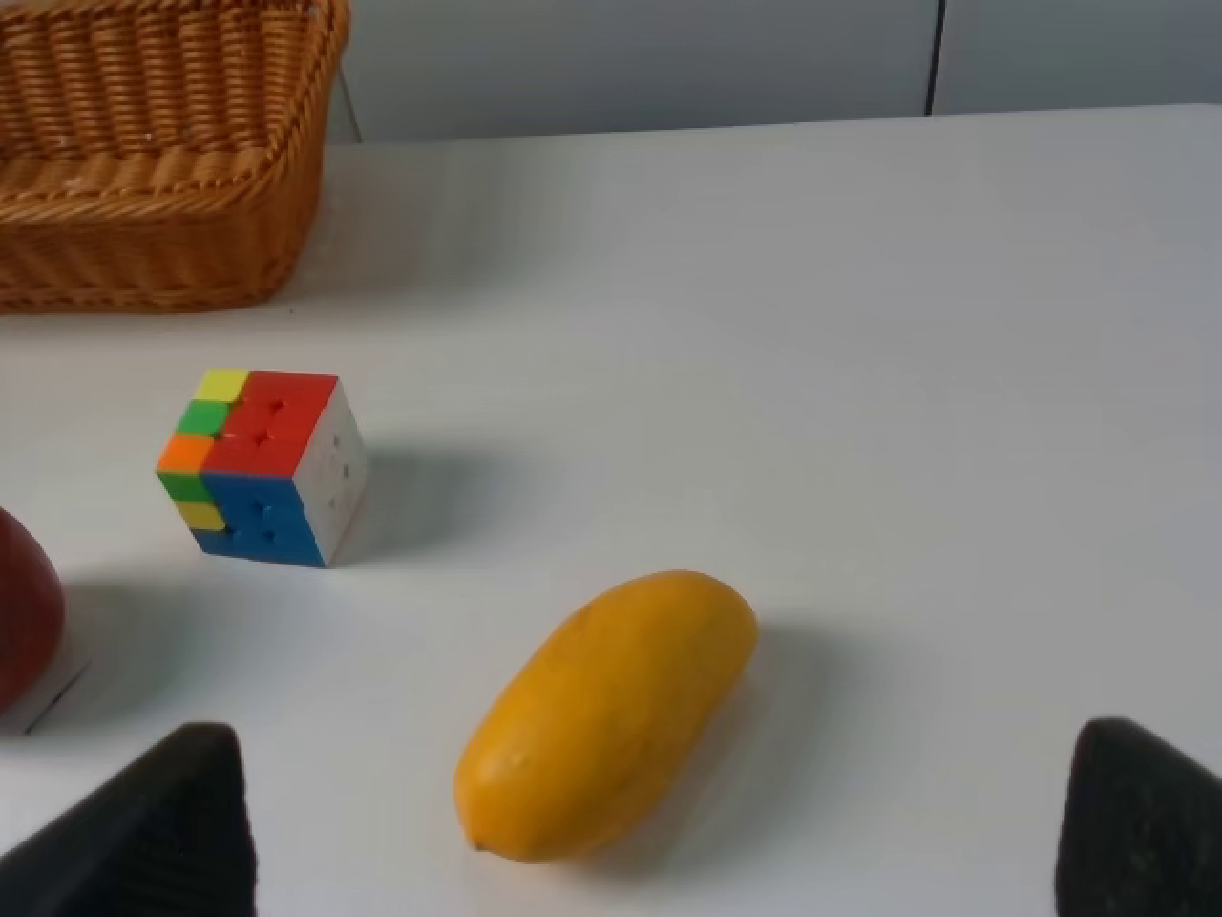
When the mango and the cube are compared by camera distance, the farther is the cube.
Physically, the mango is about 11 cm in length.
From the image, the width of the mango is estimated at 6 cm.
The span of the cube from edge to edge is 8 cm.
